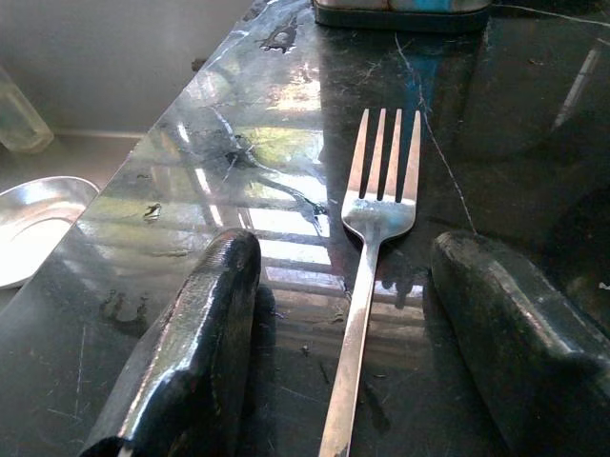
Does the gap between the lens and the fork near (x=367, y=258) exceed 57 mm? -> Yes.
Tell me which of the point at (x=322, y=409) and the point at (x=476, y=189) is more distant from the lens. -> The point at (x=476, y=189).
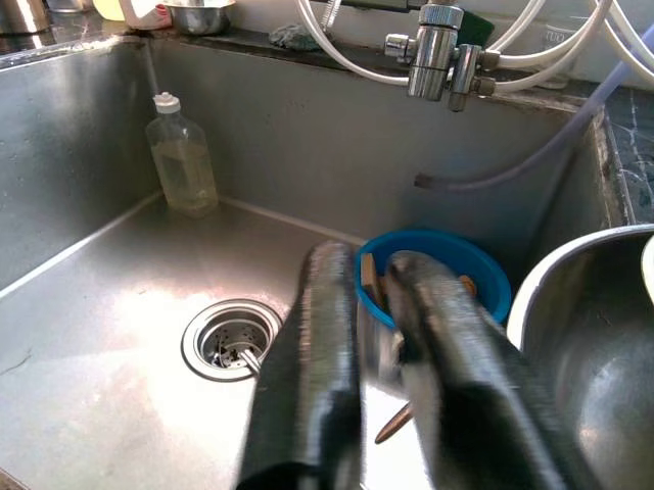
Does the gap between the lens and the point at (x=140, y=411) exceed 870 mm? -> No.
Tell me which of the point at (x=636, y=374) and the blue bowl near (x=479, y=276) is more distant from the lens. -> The blue bowl near (x=479, y=276).
